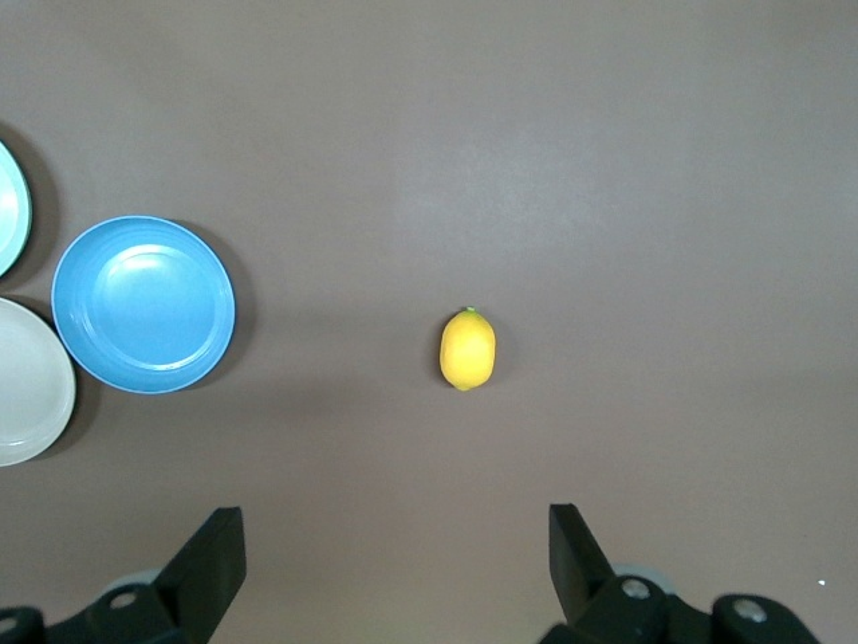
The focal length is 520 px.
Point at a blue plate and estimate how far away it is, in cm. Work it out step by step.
Location: (141, 295)
Opposite edges: (52, 305), (233, 305)
Size in the image = 233 − 52 = 181 px
Physical size ≈ 18.9 cm
Distance = focal length × physical size / size in the image = 520 × 18.9 / 181 = 54.3 cm
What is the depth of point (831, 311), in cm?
62.1
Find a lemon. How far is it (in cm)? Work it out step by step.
Location: (469, 334)
Opposite edges: (463, 391), (472, 308)
Size in the image = √((472 − 463)² + (391 − 308)²) = 83 px
Physical size ≈ 9.3 cm
Distance = focal length × physical size / size in the image = 520 × 9.3 / 83 = 58.3 cm
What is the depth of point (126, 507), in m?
0.633
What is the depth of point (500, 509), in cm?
64.9
